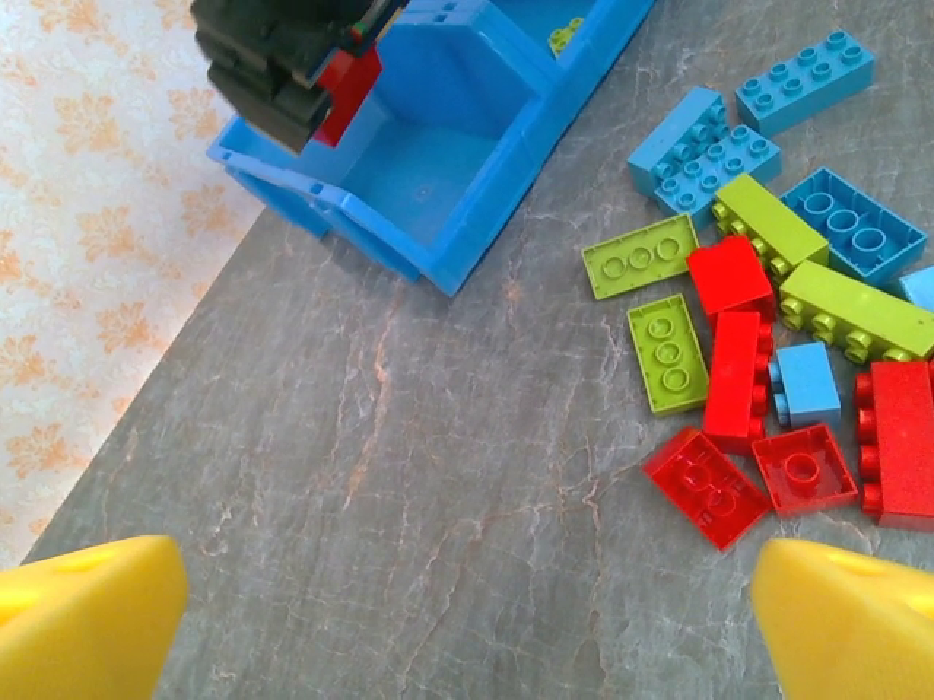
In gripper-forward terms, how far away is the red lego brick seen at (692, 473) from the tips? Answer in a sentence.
The fingertips would come level with the red lego brick seen at (692, 473) after a forward move of 14.8 cm.
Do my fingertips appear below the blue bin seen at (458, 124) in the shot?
Yes.
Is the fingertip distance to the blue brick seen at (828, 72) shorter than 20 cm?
No.
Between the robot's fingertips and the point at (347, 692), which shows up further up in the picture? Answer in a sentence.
The robot's fingertips are further up in the picture.
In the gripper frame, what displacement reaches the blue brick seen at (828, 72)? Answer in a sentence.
The TCP reaches the blue brick seen at (828, 72) after a tool-frame translation of 20.2 cm right, 7.4 cm up and 29.1 cm forward.
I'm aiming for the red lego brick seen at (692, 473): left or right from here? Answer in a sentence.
For alignment with the red lego brick seen at (692, 473), the direction of travel is right.
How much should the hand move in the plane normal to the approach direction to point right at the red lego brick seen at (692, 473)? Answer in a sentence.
Aligning the claw with the red lego brick seen at (692, 473) in the gripper frame takes 10.5 cm right and 9.6 cm down.
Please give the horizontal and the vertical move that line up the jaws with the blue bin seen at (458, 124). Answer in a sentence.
Before approaching the blue bin seen at (458, 124), the arm must first move 0.9 cm left and 3.4 cm up.
